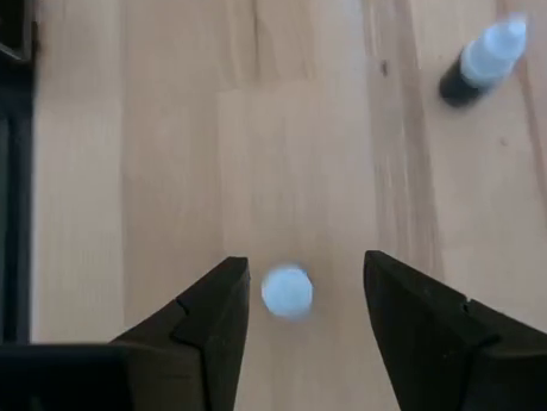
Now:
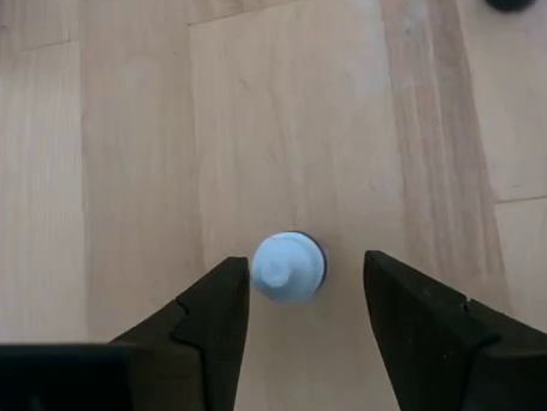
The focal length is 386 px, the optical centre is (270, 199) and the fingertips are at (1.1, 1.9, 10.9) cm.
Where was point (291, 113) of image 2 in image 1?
[298, 167]
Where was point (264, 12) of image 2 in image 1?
[279, 86]
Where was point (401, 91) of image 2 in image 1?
[380, 158]
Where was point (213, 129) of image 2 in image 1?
[234, 173]
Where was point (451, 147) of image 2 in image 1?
[413, 203]
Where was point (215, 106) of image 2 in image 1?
[237, 156]
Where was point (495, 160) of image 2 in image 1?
[443, 214]
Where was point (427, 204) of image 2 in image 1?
[395, 243]
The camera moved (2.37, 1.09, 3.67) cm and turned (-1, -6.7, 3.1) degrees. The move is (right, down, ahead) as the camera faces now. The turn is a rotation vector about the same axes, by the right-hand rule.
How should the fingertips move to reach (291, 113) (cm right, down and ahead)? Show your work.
Same point in image 1: (298, 167)
Lens distortion: small
Without the rotation = (298, 167) rotated by (1, 6.7, -3.1) degrees = (342, 157)
Disparity in x = 342 - 291 = 51 px
Pixels from centre = 342 - 270 = 72 px
Depth = (focal length * move right - pixels from centre * move ahead) / disparity = (386 * 2.37 - 72 * 3.67) / 51 = (914.82 - 264.24) / 51 = 650.58 / 51 = 12.8 cm
Right of the camera = (x - centre x) * depth / focal length = (291 - 270) * 12.8 / 386 = 0.7 cm
Down from the camera = (y - centre y) * depth / focal length = (113 - 199) * 12.8 / 386 = -2.9 cm
From the fingertips = (right, down, depth) - fingertips = (0.7, -2.9, 12.8) - (1.1, 1.9, 10.9) = (-0.4, -4.8, 1.9) cm
Between the fingers? no
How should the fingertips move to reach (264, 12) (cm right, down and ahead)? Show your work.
Same point in image 1: (279, 86)
Lens distortion: small
Without the rotation = (279, 86) rotated by (1, 6.7, -3.1) degrees = (318, 76)
Disparity in y = 76 - 12 = 64 px
Pixels from centre = 76 - 199 = -123 px
Depth = (focal length * move down - pixels from centre * move ahead) / disparity = (386 * 1.09 - (-123) * 3.67) / 64 = (420.74 - (-451.41)) / 64 = 872.15 / 64 = 13.6 cm
Right of the camera = (x - centre x) * depth / focal length = (264 - 270) * 13.6 / 386 = -0.2 cm
Down from the camera = (y - centre y) * depth / focal length = (12 - 199) * 13.6 / 386 = -6.6 cm
From the fingertips = (right, down, depth) - fingertips = (-0.2, -6.6, 13.6) - (1.1, 1.9, 10.9) = (-1.3, -8.5, 2.7) cm
Between the fingers? no
